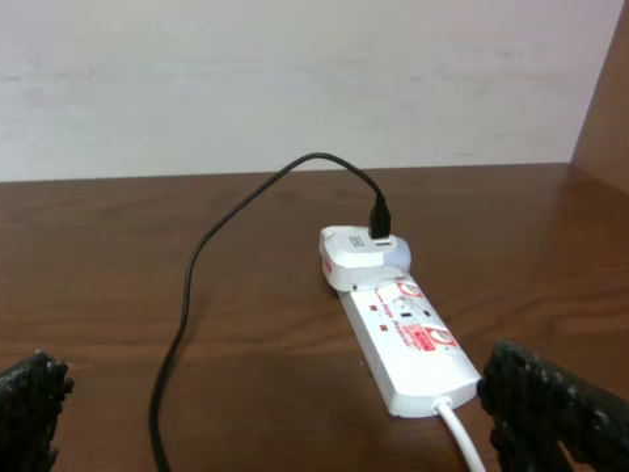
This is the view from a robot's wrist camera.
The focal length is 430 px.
The left/right gap between the gripper fingers and the power strip measures 10.8 centimetres right.
In this image, the depth of the power strip is roughly 27.8 centimetres.
